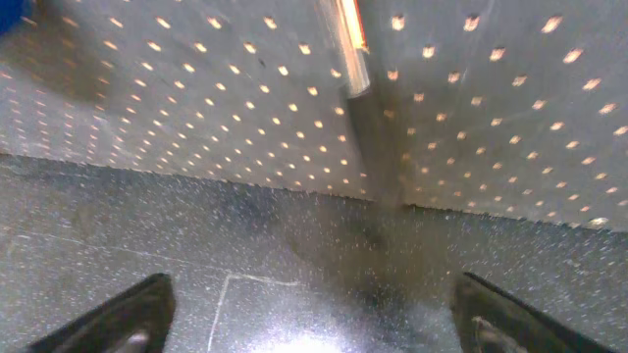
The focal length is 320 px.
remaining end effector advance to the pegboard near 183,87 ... 4.4 in.
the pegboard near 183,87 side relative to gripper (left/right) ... Left.
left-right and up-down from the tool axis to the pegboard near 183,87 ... Left: 3.0 in; up: 1.3 in.
